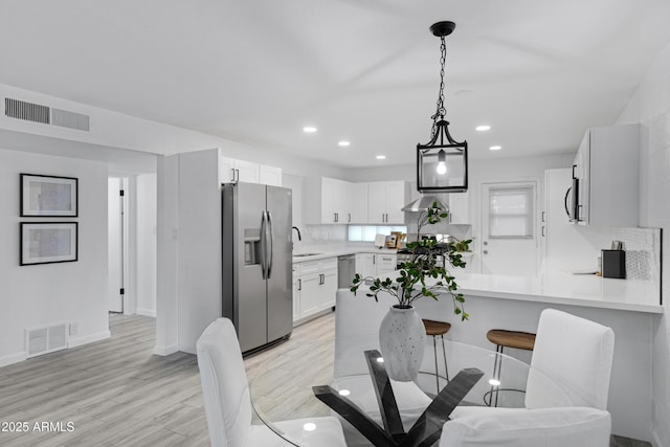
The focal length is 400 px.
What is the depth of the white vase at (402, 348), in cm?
165.4
